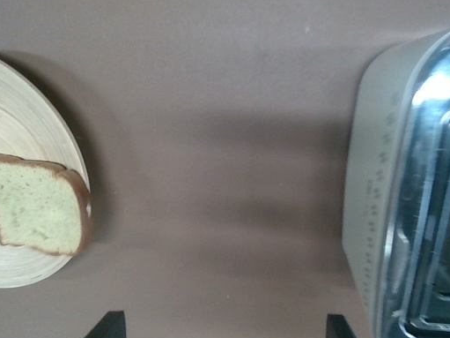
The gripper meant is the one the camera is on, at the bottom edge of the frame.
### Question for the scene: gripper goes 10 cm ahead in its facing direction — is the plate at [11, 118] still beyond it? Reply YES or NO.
YES

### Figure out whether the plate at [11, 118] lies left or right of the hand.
Left

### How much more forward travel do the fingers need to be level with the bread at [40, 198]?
Around 9.3 in

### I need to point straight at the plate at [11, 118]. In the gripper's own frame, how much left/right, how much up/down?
Left by 10.5 in, up by 4.9 in

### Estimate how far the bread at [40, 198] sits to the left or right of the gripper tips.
Left by 9.1 in

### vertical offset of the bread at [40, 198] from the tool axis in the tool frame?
Up by 1.3 in

